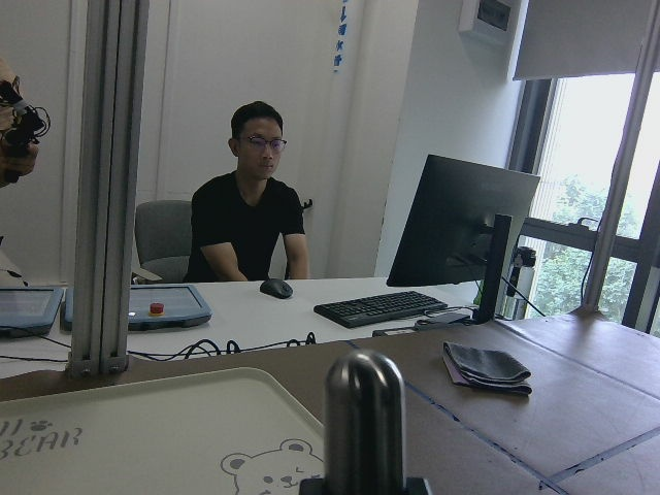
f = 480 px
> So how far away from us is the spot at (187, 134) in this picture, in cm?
I'd estimate 251.1cm.
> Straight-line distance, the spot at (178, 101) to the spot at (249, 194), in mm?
Approximately 980mm.
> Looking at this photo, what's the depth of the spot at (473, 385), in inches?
Approximately 28.9in.
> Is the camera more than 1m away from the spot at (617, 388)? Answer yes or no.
no
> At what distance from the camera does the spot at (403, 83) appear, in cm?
240.3cm or so.
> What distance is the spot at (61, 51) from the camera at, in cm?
The camera is 213.7cm from the spot at (61, 51).
